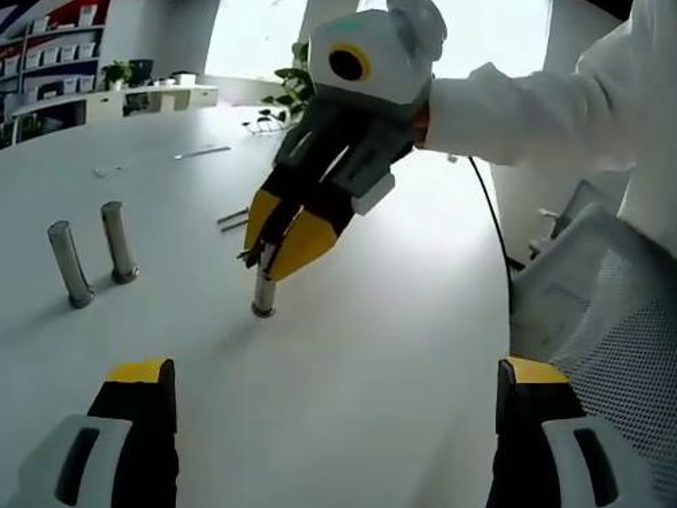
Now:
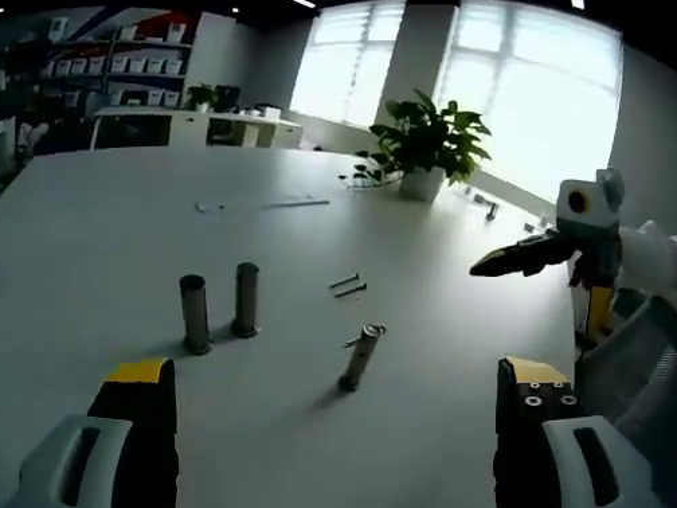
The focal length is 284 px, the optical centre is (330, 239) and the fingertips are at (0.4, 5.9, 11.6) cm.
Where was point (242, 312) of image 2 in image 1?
[115, 254]
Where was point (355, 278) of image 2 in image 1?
[245, 211]
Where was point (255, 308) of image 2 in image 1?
[125, 246]
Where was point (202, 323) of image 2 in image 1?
[75, 270]
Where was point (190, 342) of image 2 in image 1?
[71, 296]
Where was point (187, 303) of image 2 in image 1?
[56, 249]
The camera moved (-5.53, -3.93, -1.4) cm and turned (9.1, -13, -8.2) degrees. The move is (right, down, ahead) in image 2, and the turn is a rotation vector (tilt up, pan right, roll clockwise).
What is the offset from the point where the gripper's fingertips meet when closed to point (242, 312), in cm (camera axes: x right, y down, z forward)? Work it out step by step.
Match in image 1: (115, 254)
Lens distortion: too large to triangulate
Depth: about 22.3 cm
Right of the camera: about -7.3 cm
Down from the camera: about 6.1 cm
From the fingertips = (right, down, depth) - fingertips = (-7.3, 6.1, 22.3) - (0.4, 5.9, 11.6) = (-7.7, 0.2, 10.7) cm
Would closing now pinch that exact spot? no
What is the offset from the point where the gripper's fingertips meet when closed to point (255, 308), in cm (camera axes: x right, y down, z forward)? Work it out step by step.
Match in image 1: (125, 246)
Lens distortion: too large to triangulate
Depth: about 22.9 cm
Right of the camera: about -6.3 cm
Down from the camera: about 5.9 cm
From the fingertips = (right, down, depth) - fingertips = (-6.3, 5.9, 22.9) - (0.4, 5.9, 11.6) = (-6.7, 0.0, 11.3) cm
Would closing now pinch that exact spot? no
